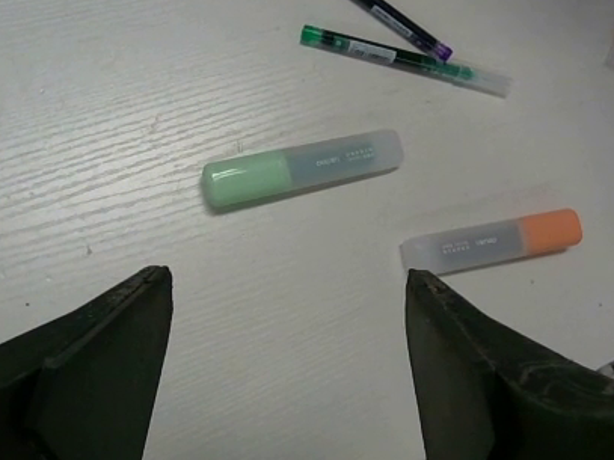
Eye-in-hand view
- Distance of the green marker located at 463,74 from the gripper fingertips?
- 0.273 m
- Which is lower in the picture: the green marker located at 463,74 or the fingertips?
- the fingertips
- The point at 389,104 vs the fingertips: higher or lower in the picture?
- higher
